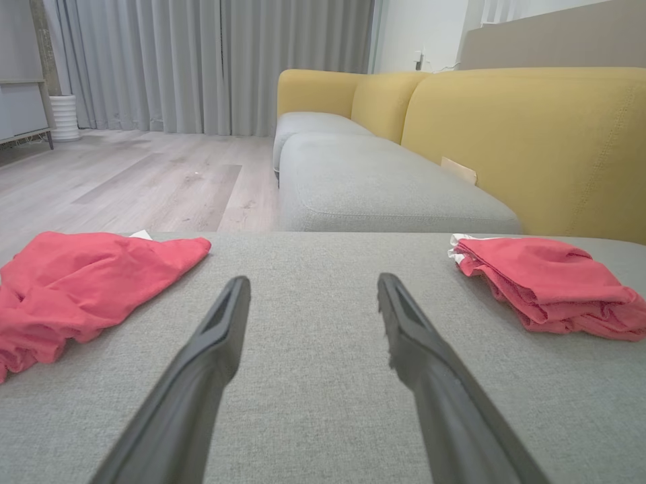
the spot at pixel (365, 97) depth value = 2.44 m.
the spot at pixel (88, 52) depth estimate = 3.21 m.
the spot at pixel (393, 116) z-depth = 1.80 m.
the spot at pixel (54, 48) camera depth = 3.05 m.
the spot at pixel (616, 40) distance from viewpoint = 0.95 m.
the spot at pixel (391, 55) z distance from camera = 2.85 m.
